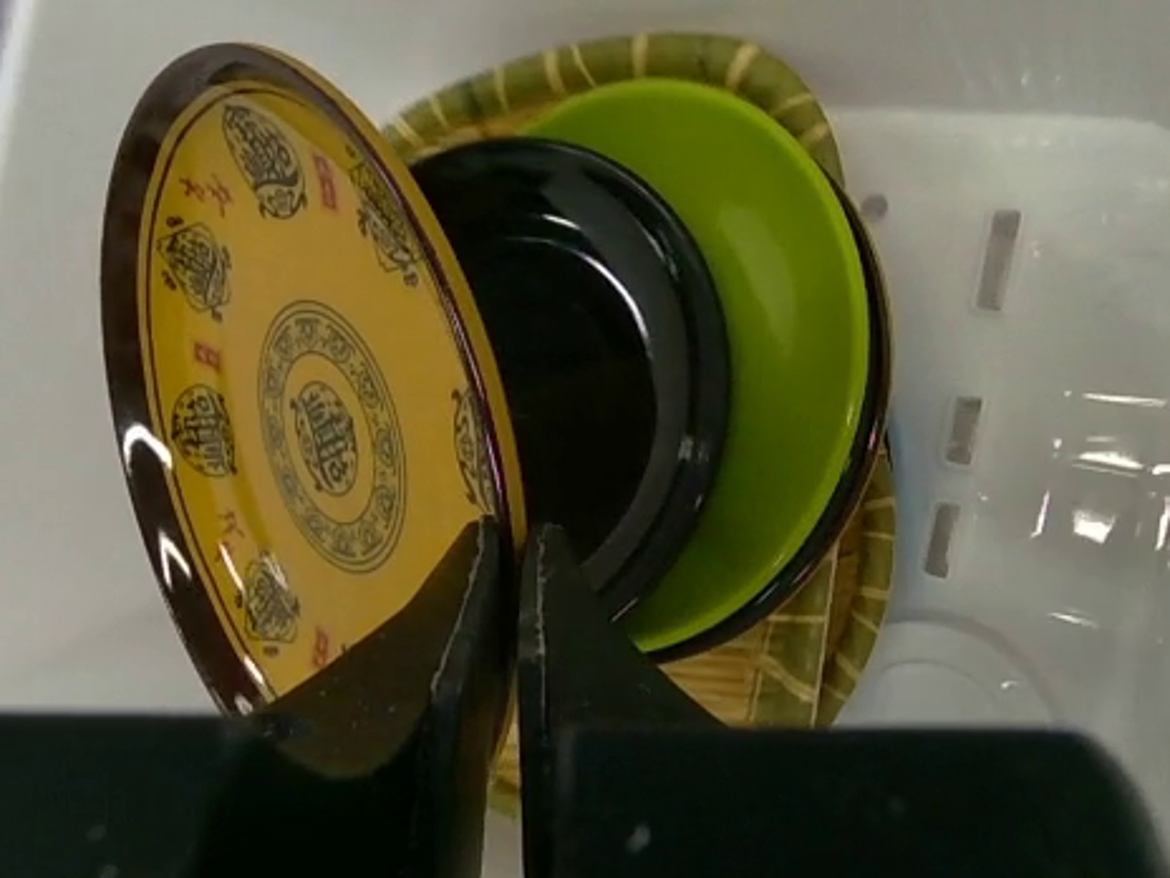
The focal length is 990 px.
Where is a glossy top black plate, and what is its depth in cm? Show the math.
Location: (588, 276)
Edges: (533, 140), (675, 555)
Apparent size = √((675 − 533)² + (555 − 140)²) = 439 px
Actual size ≈ 11.4 cm
Distance = focal length × actual size ÷ apparent size = 990 × 11.4 ÷ 439 = 25.7 cm
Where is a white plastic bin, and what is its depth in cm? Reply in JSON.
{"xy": [1080, 29], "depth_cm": 22.9}
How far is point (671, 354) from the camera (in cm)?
23.8
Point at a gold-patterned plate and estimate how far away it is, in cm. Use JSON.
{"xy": [313, 427], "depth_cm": 19.5}
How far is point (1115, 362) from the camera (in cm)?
25.9
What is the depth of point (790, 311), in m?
0.23
